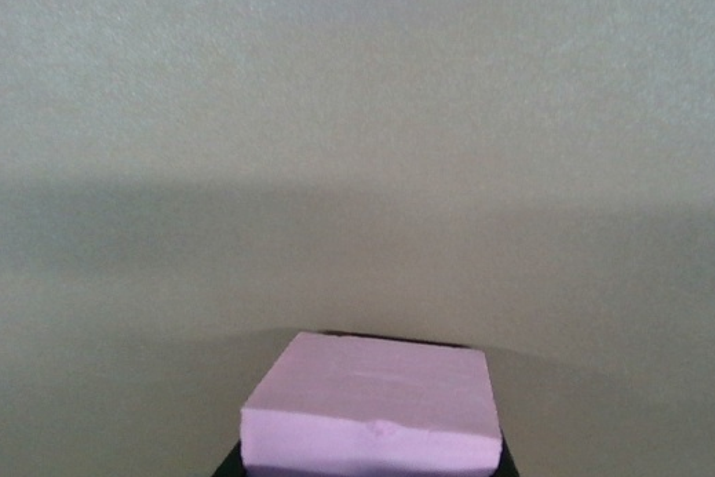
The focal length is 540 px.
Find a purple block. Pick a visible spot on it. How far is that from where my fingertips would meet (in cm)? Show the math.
Where the fingertips would meet: at (375, 464), depth ~ 16.4 cm
Purple block: at (369, 436), depth ~ 12.4 cm
Forward = object depth - fingertip depth = 12.4 - 16.4 = -4.0 cm
Right of the fingertips ~ 0.1 cm
Down from the fingertips ~ -2.2 cm
Straight-line distance = sqrt(forward**2 + right**2 + down**2) = sqrt((-4.0)**2 + 0.1**2 + (-2.2)**2) = 4.6 cm
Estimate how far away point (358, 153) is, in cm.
17.1
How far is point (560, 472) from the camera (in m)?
0.194
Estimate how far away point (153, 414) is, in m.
0.197
